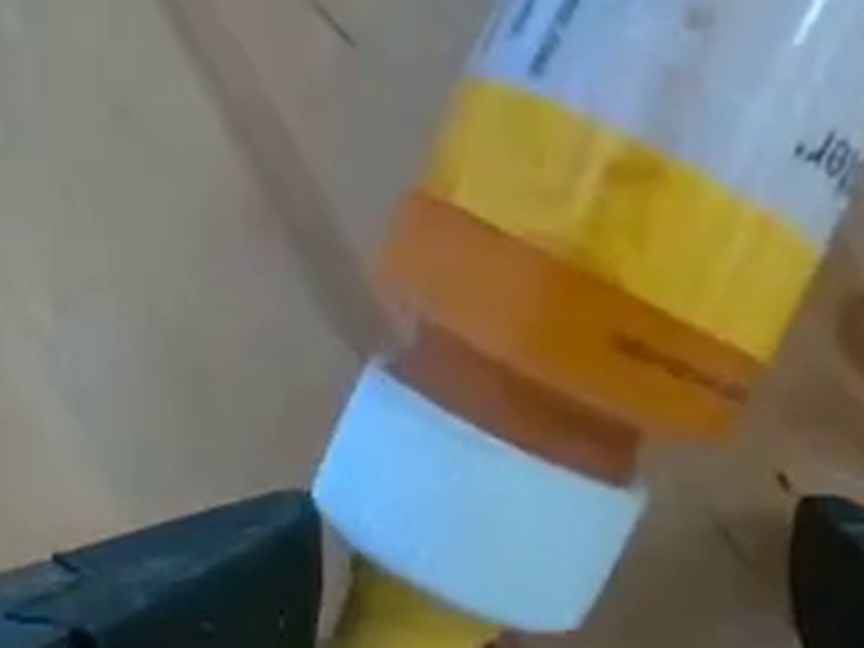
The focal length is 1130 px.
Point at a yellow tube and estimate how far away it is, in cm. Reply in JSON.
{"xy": [725, 33], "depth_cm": 8.3}
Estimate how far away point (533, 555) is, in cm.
9.1
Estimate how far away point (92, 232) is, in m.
0.13
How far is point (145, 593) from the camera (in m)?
0.07
